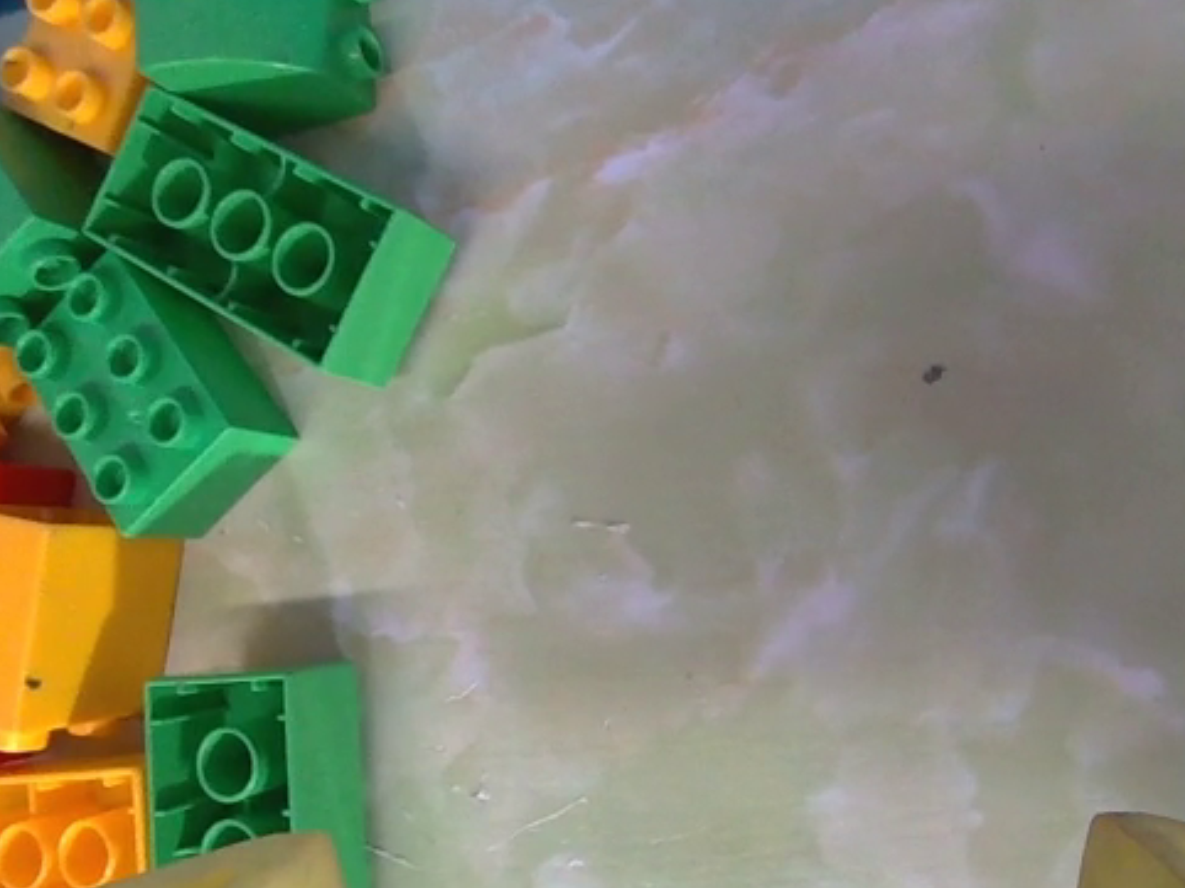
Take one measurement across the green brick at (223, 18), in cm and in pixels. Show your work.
True span ≈ 4.0 cm
Edge pixels: (143, 18), (370, 18)
Apparent span = 370 − 143 = 227 px
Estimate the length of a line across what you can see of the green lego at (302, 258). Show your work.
True span ≈ 6.7 cm
Edge pixels: (114, 162), (420, 319)
Apparent span = √((420 − 114)² + (319 − 162)²) = 344 px
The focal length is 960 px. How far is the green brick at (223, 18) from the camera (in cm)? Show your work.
Depth = focal length × true span ÷ apparent span = 960 × 4.0 ÷ 227 = 16.9 cm
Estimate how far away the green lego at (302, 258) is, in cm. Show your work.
Depth = focal length × true span ÷ apparent span = 960 × 6.7 ÷ 344 = 18.7 cm
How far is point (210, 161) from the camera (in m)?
0.179
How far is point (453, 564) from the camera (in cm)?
18.1
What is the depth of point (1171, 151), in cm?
15.0
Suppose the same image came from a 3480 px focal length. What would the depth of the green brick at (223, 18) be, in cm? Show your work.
Depth = focal length × true span ÷ apparent span = 3480 × 4.0 ÷ 227 = 61.3 cm
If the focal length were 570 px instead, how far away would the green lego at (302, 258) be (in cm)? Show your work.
Depth = focal length × true span ÷ apparent span = 570 × 6.7 ÷ 344 = 11.1 cm
